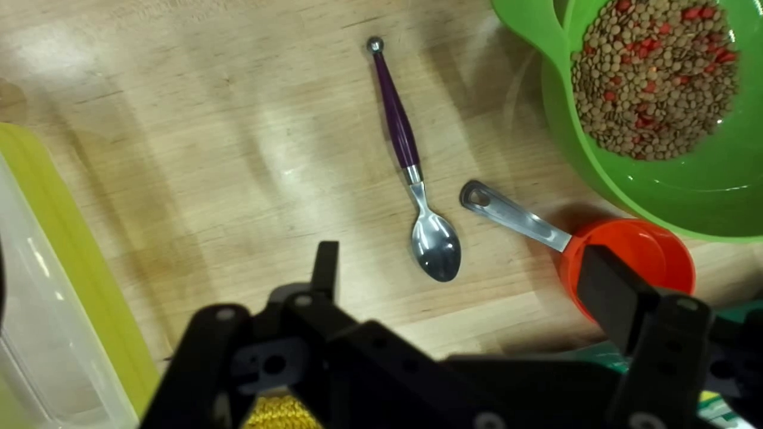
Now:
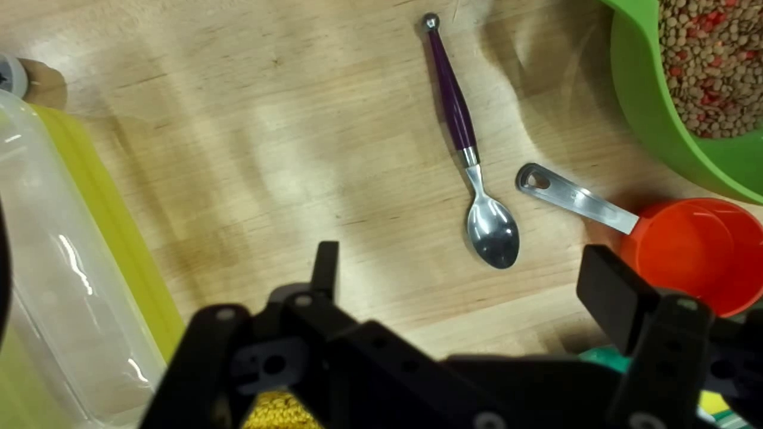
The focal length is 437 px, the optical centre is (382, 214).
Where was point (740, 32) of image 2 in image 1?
[674, 58]
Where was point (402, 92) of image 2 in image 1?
[349, 111]
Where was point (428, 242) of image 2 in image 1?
[376, 255]
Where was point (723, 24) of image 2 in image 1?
[658, 51]
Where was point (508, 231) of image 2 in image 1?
[449, 246]
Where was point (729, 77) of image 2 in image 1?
[663, 101]
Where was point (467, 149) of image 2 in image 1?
[411, 167]
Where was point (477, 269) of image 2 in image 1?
[422, 281]
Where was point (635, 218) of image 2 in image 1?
[568, 236]
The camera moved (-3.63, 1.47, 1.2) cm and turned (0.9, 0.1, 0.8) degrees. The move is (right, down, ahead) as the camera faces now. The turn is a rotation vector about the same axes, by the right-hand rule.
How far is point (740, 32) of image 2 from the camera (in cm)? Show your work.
Match in image 1: (674, 58)
Lens distortion: small
Corrected for the turn = (674, 58) rotated by (-0.9, -0.1, -0.8) degrees = (669, 62)
Parallax in x = 669 − 740 = -71 px
Pixels from centre = 669 − 382 = 287 px
Depth = (focal length × move right − pixels from centre × move ahead) ÷ parallax = (437 × (-3.63) − 287 × 1.2) ÷ (-71) = (-1586.31 − 344.4) ÷ (-71) = -1930.71 ÷ (-71) = 27.2 cm
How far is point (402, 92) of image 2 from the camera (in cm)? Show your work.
Match in image 1: (349, 111)
Lens distortion: small
Corrected for the turn = (349, 111) rotated by (-0.9, -0.1, -0.8) degrees = (347, 119)
Parallax in x = 347 − 402 = -55 px
Pixels from centre = 347 − 382 = -35 px
Depth = (focal length × move right − pixels from centre × move ahead) ÷ parallax = (437 × (-3.63) − (-35) × 1.2) ÷ (-55) = (-1586.31 − (-42)) ÷ (-55) = -1544.31 ÷ (-55) = 28.1 cm
